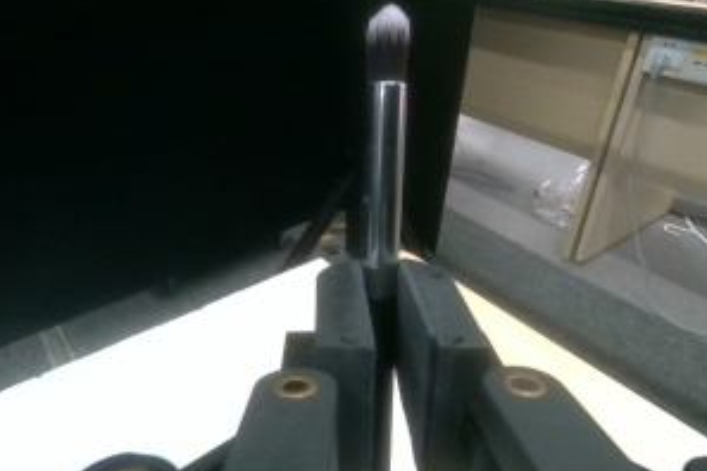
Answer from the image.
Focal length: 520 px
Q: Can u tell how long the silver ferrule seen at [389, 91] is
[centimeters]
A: 3.5 centimeters
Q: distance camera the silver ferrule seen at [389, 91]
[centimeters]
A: 8.2 centimeters
